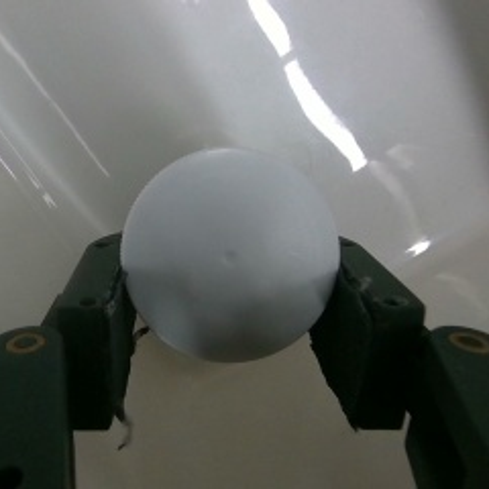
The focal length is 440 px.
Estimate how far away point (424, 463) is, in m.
0.069
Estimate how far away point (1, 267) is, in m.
0.150
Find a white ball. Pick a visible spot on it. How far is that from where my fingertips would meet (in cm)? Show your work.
Where the fingertips would meet: at (219, 270), depth ≈ 11.2 cm
White ball: at (231, 235), depth ≈ 8.2 cm
Ahead = object depth - fingertip depth = 8.2 - 11.2 = -3.0 cm
Right of the fingertips ≈ 0.0 cm
Down from the fingertips ≈ -0.8 cm
Total distance = sqrt(ahead^2 + right^2 + down^2) = sqrt((-3.0)^2 + 0.0^2 + (-0.8)^2) = 3.1 cm
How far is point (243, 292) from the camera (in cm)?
8.3
